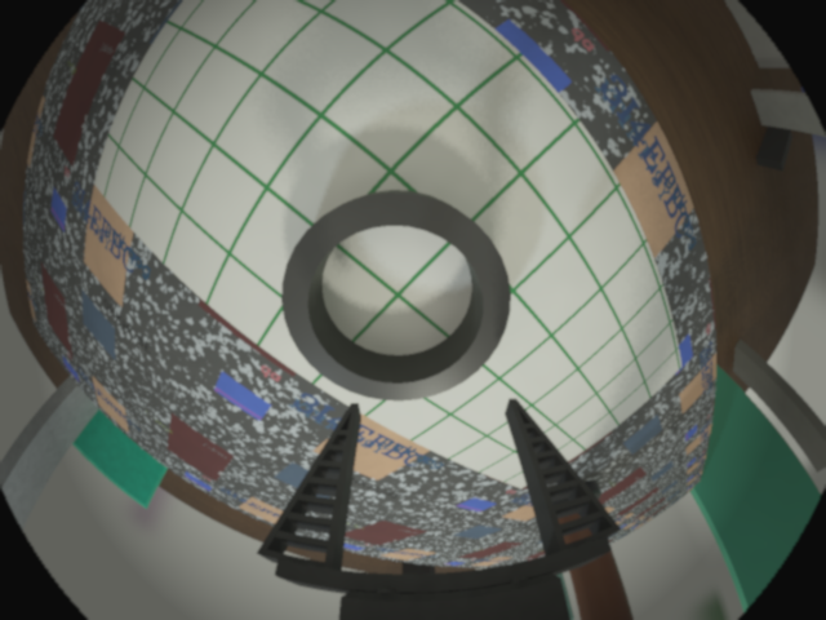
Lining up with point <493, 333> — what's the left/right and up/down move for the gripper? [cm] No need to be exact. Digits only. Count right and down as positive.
3, -2
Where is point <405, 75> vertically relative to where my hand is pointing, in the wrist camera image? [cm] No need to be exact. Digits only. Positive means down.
-14
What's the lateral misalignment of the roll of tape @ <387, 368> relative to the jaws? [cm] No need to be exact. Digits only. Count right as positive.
-2
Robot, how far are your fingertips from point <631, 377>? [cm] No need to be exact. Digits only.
18
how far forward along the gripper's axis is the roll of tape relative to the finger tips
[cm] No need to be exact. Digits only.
3
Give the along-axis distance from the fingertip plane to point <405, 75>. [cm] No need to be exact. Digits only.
5
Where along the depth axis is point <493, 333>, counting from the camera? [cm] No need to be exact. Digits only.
12
